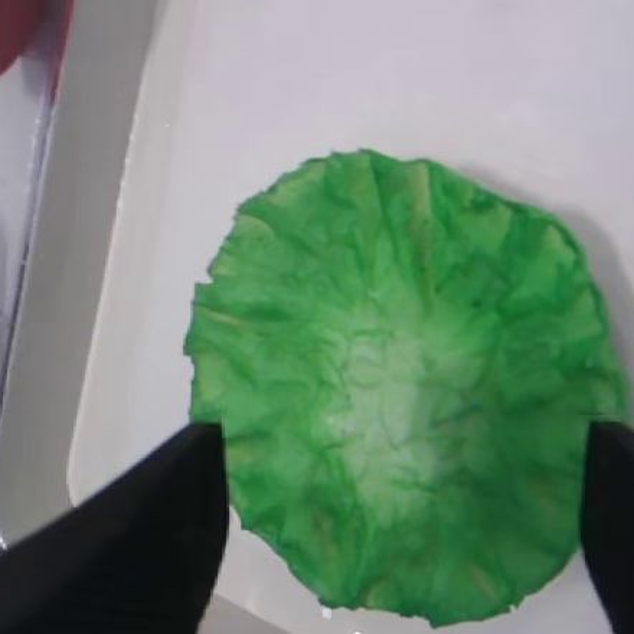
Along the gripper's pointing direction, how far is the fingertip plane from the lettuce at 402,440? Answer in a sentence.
Measured along the approach axis, the fingertips are short of the lettuce at 402,440 by 5.5 cm.
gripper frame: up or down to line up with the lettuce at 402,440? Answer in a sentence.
In gripper coordinates, the vertical direction toward the lettuce at 402,440 is down.
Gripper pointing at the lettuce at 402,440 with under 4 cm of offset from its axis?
Yes.
